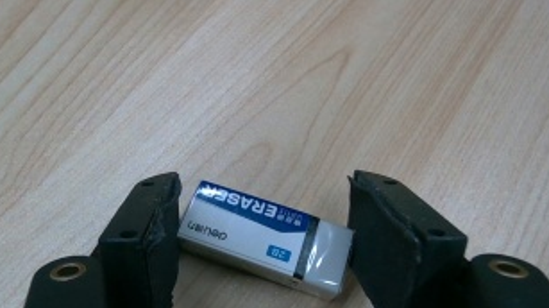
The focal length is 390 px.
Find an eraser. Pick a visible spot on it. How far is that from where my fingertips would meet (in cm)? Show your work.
Where the fingertips would meet: at (256, 196), depth ≈ 10.8 cm
Eraser: at (267, 237), depth ≈ 9.2 cm
Forward = object depth - fingertip depth = 9.2 - 10.8 = -1.6 cm
Right of the fingertips ≈ 0.2 cm
Down from the fingertips ≈ 1.0 cm
Straight-line distance = √(forward² + right² + down²) = √((-1.6)² + 0.2² + 1.0²) = 1.9 cm
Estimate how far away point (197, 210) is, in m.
0.095
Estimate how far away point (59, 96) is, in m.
0.129
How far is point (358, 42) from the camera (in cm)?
13.9
